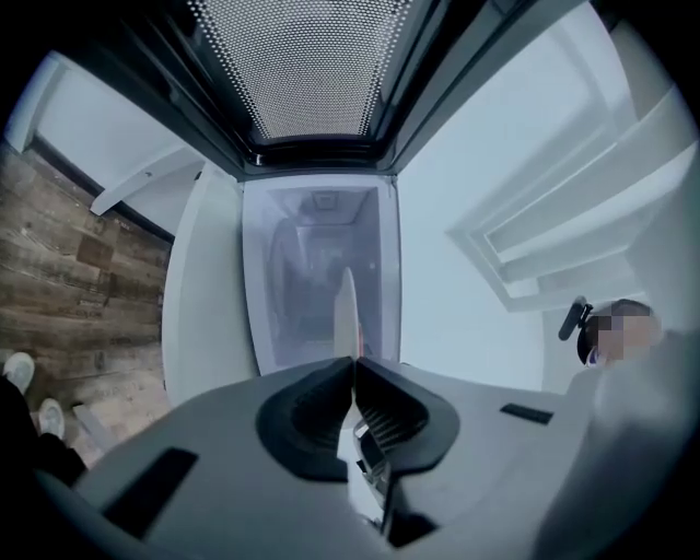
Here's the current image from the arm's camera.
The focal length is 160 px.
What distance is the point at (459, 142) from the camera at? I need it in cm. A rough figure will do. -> 32 centimetres.
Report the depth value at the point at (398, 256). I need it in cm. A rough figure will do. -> 24 centimetres.
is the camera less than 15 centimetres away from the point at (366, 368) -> Yep.
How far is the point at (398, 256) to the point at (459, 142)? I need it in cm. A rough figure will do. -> 39 centimetres.
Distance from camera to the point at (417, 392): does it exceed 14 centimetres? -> Nope.
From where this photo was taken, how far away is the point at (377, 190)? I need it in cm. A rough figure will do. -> 23 centimetres.
